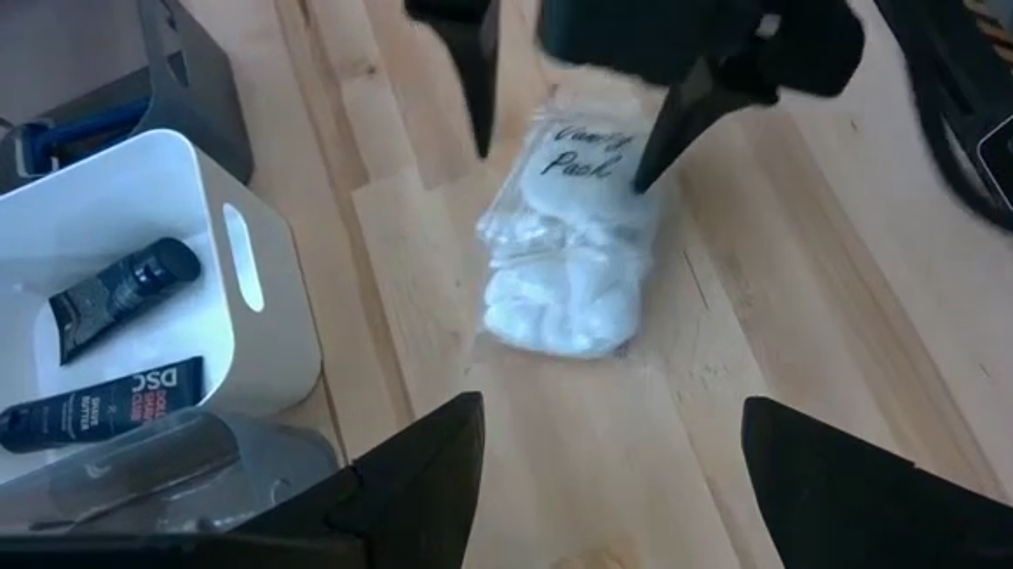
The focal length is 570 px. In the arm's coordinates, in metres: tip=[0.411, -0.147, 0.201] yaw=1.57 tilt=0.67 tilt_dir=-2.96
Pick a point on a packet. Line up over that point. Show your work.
Packet: at (564, 264)
Going straight down, the gripper lands at: (637, 468)
Gap right in the image: about -0.031 m
Gap up in the image: about 0.098 m
Image right, in the arm's axes = (cos(yaw), sin(yaw)) = (cos(1.57), sin(1.57)) = (0.001, 1.000)
Image up, in the arm's axes = (-sin(yaw), cos(yaw)) = (-1.000, 0.001)
Move = gap right * image right + gap up * image up = -0.031 * (0.001, 1.000) + 0.098 * (-1.000, 0.001) = (-0.098, -0.031) m
Target = tip + move = (0.411, -0.147) + (-0.098, -0.031) = (0.313, -0.178) m
Length of the move = sqrt((-0.098)^2 + (-0.031)^2) = 0.103 m
Already lined up (within 0.02 m)? 0.103 >= 0.02, so no
